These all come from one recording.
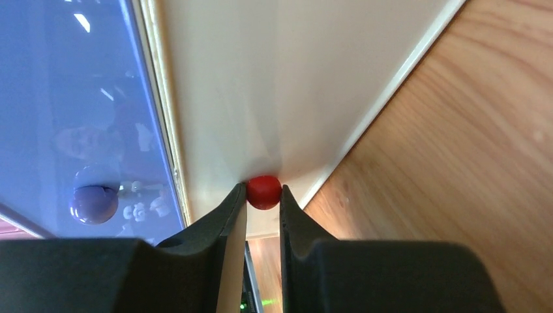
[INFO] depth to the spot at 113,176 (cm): 12.4
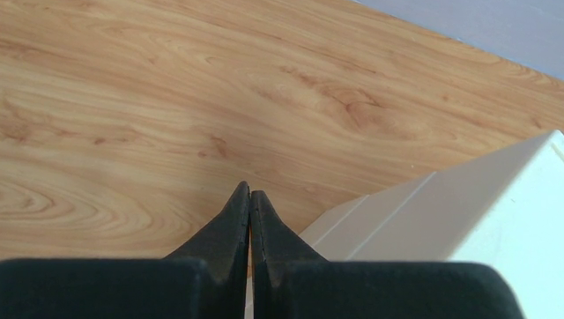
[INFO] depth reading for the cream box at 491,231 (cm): 15.2
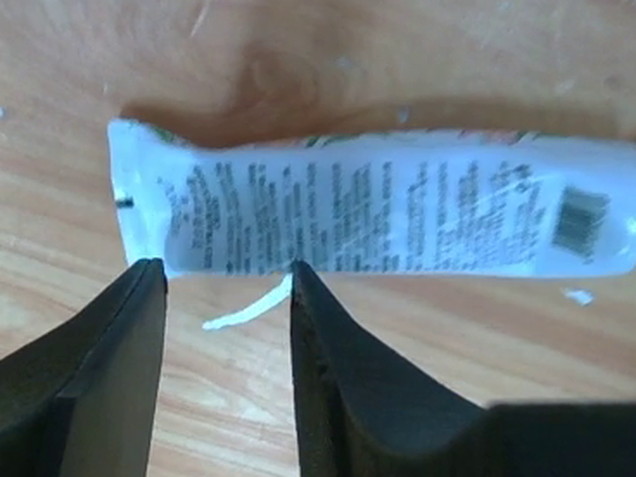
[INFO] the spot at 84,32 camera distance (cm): 13.9
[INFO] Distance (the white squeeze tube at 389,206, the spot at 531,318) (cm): 5.3
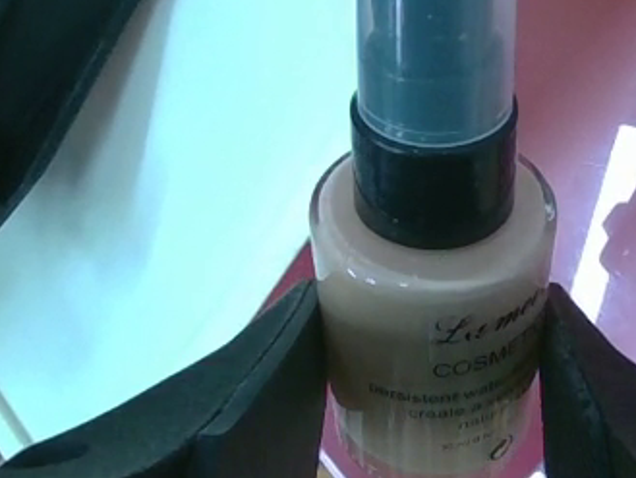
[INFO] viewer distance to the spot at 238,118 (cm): 18.4
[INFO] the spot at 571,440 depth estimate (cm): 10.0
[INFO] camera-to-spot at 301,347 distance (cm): 12.1
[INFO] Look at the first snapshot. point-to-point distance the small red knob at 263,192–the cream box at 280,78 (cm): 6.3
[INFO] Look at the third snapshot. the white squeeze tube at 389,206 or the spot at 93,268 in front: white squeeze tube at 389,206
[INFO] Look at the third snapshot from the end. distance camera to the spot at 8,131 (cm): 31.5
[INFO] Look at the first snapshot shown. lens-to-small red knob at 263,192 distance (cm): 13.5
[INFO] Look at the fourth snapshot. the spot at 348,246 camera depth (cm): 11.6
